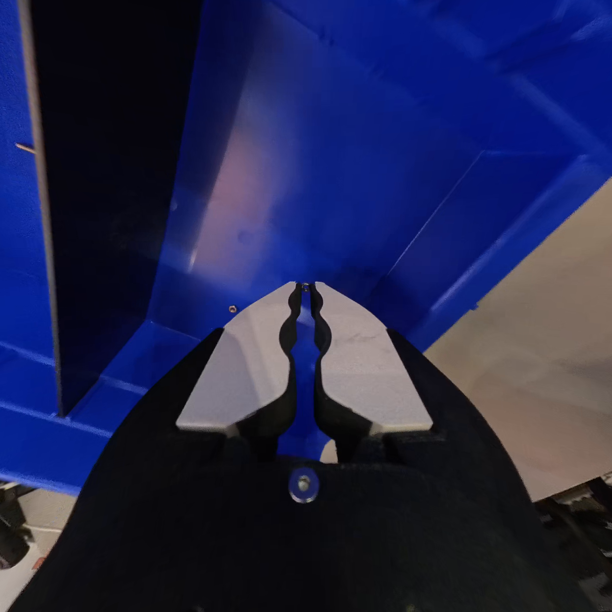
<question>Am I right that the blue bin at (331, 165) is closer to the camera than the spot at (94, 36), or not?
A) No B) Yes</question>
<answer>A</answer>
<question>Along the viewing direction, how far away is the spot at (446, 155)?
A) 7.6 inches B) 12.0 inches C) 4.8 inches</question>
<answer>C</answer>
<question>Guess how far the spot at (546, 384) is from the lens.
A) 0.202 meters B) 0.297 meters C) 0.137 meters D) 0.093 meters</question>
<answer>A</answer>
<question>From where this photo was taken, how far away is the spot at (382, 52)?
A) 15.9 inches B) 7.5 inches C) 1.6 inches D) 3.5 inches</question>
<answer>D</answer>
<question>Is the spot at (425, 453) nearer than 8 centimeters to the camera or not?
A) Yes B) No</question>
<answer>A</answer>
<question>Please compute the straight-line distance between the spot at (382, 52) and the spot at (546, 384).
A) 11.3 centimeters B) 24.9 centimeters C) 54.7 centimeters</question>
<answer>B</answer>
